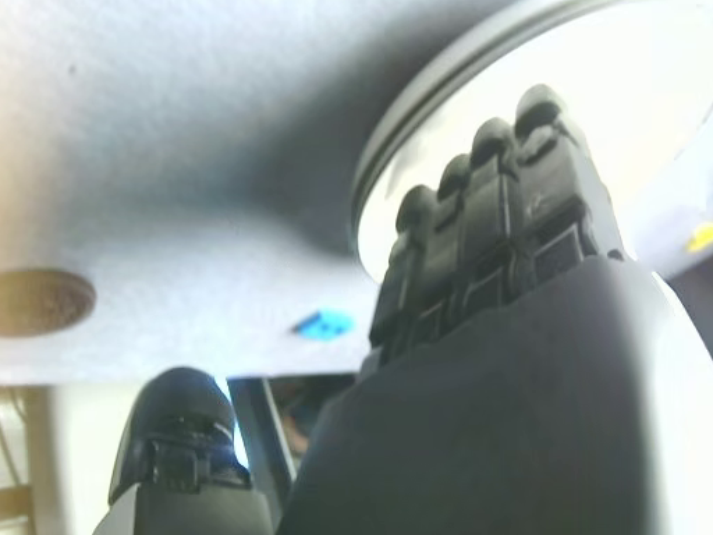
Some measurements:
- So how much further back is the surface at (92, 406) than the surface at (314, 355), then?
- About 147mm.
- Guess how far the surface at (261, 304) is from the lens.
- About 287mm.
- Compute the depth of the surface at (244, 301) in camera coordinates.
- About 277mm.
